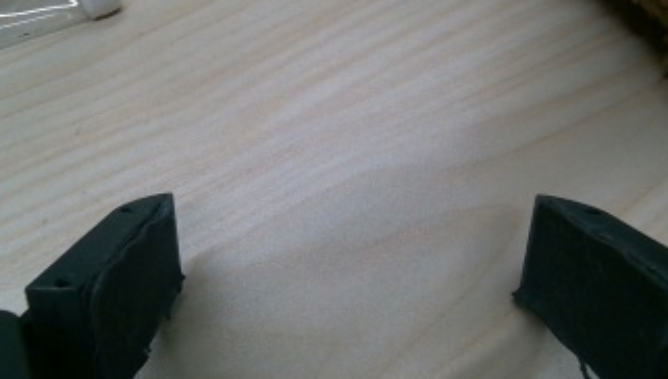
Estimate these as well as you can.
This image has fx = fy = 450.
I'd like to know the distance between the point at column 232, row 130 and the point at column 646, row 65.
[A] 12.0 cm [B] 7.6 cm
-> A
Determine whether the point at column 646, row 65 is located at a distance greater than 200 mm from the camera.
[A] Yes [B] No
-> B
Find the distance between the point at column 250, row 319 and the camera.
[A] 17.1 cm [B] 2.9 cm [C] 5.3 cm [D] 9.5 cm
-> D
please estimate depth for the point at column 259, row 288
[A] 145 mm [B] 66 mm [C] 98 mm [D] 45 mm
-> C
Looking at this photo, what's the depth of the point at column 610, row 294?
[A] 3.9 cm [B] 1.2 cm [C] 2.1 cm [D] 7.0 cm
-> D
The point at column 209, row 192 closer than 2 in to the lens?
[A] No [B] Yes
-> A
